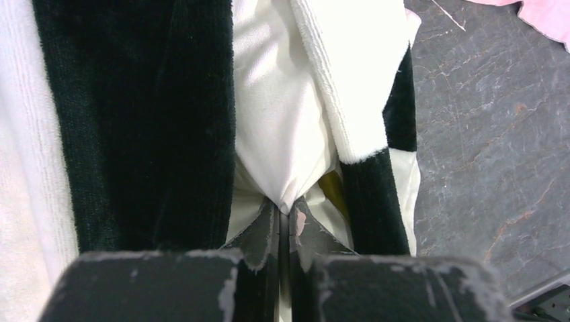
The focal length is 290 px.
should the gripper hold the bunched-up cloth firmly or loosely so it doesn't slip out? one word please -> firmly
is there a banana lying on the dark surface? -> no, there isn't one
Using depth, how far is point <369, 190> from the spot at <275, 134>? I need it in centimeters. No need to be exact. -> 5 cm.
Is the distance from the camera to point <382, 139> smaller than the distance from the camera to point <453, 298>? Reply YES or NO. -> NO.
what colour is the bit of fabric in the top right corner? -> it's pink.
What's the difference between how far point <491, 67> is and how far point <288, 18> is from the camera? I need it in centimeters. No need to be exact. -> 22 cm.
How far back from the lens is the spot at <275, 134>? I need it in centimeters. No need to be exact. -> 13 cm.
